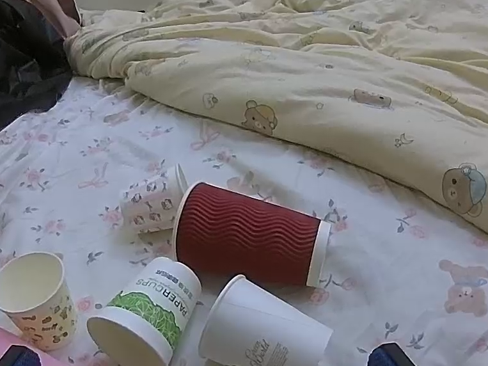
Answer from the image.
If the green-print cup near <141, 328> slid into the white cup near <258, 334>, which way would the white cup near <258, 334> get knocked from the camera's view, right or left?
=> right
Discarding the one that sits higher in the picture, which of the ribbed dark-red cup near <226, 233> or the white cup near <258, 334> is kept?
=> the white cup
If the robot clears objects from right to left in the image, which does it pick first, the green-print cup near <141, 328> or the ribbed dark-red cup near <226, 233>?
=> the ribbed dark-red cup
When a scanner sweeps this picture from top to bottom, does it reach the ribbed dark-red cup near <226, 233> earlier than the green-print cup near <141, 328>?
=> yes
